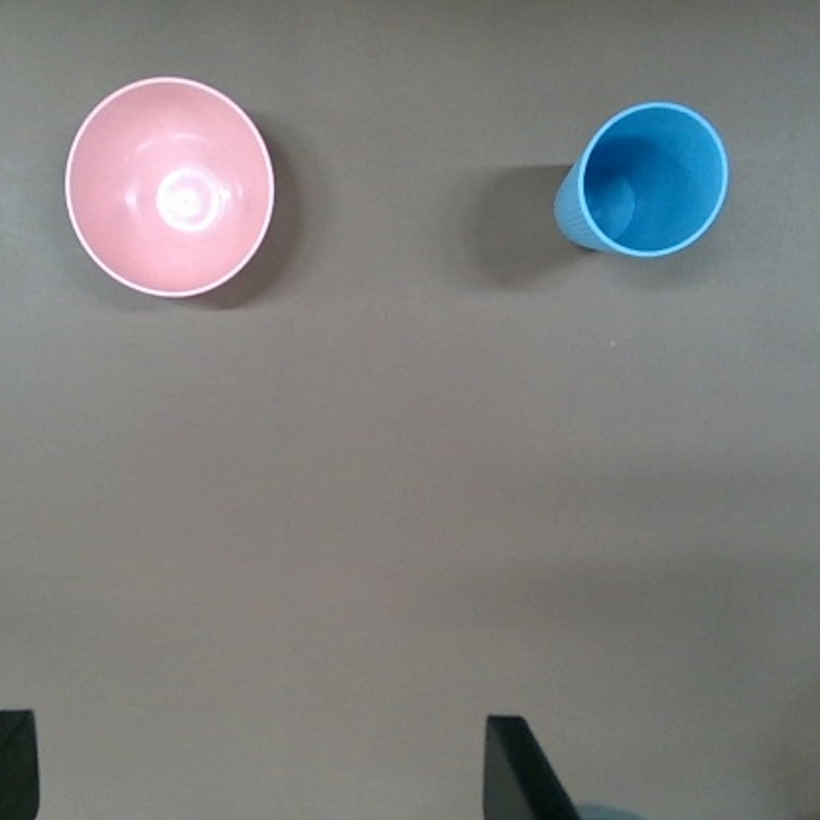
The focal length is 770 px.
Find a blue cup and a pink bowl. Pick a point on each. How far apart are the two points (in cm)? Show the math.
Blue cup: pixel (643, 194), depth ≈ 50.7 cm
Pink bowl: pixel (170, 174), depth ≈ 52.4 cm
Difference across the image ≈ 32.0 cm
Depth difference = 52.4 − 50.7 = 1.7 cm
Distance = √(difference across the image² + depth difference²) = √(32.0² + 1.7²) = 32.0 cm
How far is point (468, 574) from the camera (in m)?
0.576
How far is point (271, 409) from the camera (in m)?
0.562
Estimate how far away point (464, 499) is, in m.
0.566
